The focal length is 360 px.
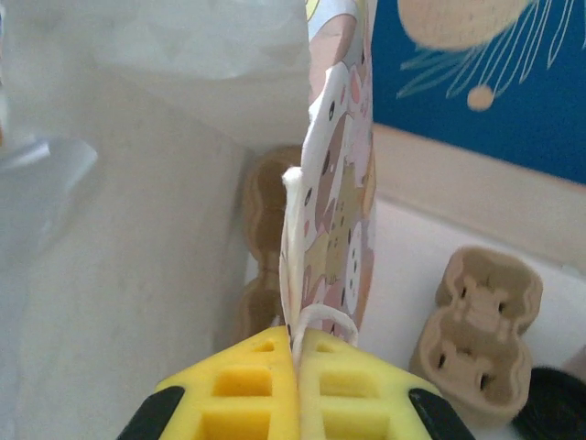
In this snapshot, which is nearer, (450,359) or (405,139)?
(450,359)

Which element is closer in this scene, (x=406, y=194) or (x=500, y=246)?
(x=500, y=246)

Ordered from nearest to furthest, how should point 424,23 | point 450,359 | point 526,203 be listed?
point 450,359 → point 424,23 → point 526,203

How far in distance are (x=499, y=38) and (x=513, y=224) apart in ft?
0.998

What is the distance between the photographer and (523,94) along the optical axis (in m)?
0.511

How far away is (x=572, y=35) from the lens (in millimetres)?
449

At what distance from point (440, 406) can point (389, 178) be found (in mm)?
682

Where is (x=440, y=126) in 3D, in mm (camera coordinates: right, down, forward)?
(251, -157, 600)

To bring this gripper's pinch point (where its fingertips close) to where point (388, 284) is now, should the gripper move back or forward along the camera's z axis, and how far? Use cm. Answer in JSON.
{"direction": "forward", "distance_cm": 44.7}

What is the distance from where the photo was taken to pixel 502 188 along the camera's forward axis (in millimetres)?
598

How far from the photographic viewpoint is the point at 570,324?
49.4 centimetres

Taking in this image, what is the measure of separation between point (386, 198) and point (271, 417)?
71.2cm

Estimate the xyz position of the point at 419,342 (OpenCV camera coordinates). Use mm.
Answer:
(137, 131, 383)

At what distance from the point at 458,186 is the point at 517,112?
15.6 centimetres

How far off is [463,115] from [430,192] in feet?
0.509

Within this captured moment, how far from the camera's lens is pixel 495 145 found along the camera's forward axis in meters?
0.568

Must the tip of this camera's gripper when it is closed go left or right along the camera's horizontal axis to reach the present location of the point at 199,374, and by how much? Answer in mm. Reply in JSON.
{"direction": "left", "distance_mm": 19}

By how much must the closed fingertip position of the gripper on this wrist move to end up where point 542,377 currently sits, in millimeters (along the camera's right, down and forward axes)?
(279, 142, 304)

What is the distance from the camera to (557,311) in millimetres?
509

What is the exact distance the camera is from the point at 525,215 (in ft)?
1.970

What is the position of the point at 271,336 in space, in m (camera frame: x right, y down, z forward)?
(-0.005, 0.028, 0.085)

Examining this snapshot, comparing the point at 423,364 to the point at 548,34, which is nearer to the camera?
the point at 423,364

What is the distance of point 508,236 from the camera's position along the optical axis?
24.99 inches

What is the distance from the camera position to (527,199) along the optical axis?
58.4cm

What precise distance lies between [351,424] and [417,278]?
20.81 inches

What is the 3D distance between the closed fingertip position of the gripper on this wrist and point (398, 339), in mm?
421

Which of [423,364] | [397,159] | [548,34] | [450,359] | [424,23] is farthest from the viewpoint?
[397,159]
